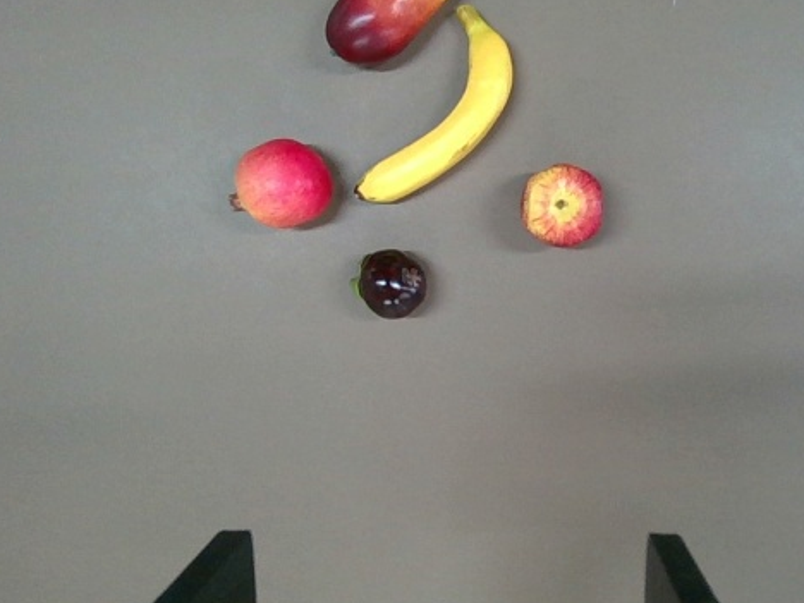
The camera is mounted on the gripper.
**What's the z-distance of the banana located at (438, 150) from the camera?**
~57.0 cm

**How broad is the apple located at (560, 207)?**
~6.6 cm

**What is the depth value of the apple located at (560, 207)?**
~55.2 cm

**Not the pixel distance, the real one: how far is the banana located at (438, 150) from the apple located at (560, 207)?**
~11.6 cm

